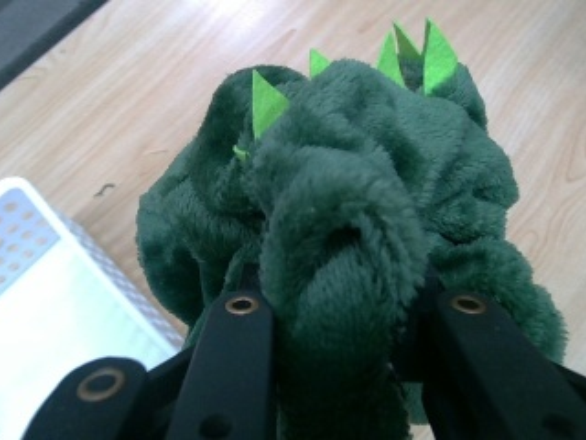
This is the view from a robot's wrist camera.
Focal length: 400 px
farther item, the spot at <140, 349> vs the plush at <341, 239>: spot at <140, 349>
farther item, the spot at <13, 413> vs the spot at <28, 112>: spot at <28, 112>
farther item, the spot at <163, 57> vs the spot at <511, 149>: spot at <163, 57>
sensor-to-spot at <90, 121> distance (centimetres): 37
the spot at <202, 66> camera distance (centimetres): 38
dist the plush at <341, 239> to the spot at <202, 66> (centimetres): 35
